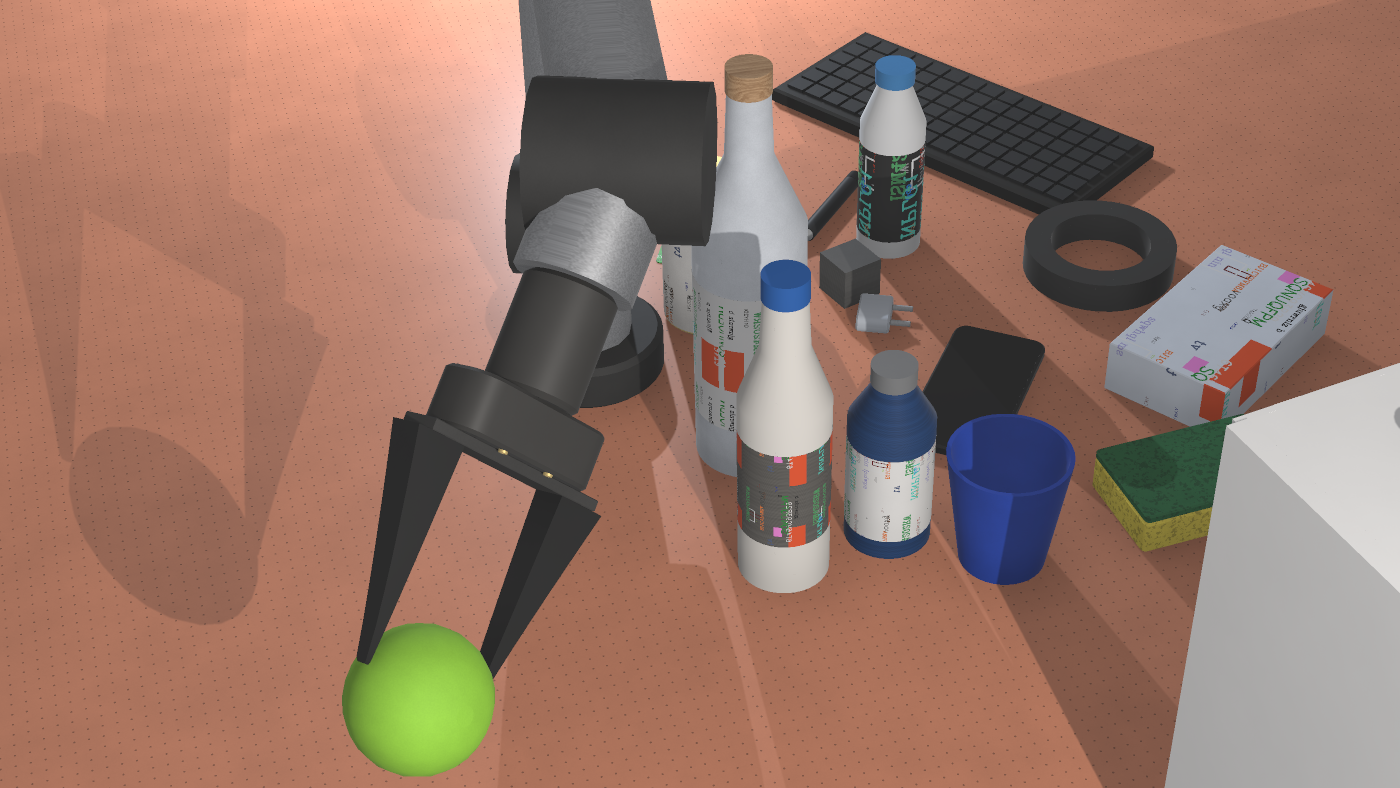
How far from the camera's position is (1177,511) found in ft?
4.653

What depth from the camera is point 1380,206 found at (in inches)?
68.72

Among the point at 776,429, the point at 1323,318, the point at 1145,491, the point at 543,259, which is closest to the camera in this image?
the point at 543,259

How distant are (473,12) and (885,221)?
0.539 metres

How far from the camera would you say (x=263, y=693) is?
4.424 ft

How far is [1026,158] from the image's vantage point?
70.05 inches

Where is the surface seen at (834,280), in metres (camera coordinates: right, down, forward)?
(0.101, -0.086, 1.648)

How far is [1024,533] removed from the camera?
137.6cm

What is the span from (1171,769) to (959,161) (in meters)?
0.731

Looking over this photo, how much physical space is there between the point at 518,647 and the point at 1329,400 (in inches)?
21.94

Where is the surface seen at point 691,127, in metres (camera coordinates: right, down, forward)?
(-0.004, -0.131, 1.074)

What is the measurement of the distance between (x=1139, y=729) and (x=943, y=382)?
0.341 meters

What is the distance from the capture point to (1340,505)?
38.48 inches

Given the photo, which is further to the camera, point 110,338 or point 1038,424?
point 110,338

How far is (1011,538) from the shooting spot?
1.378 m

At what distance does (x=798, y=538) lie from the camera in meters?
1.382

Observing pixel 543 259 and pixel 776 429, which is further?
pixel 776 429
